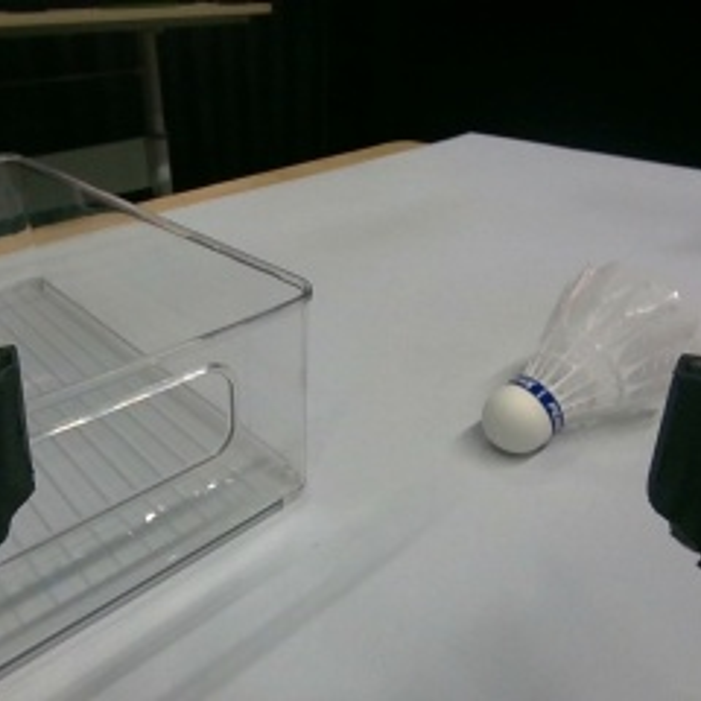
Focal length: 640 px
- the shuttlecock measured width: 3.0 in
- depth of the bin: 12.3 in
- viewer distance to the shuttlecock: 9.2 in
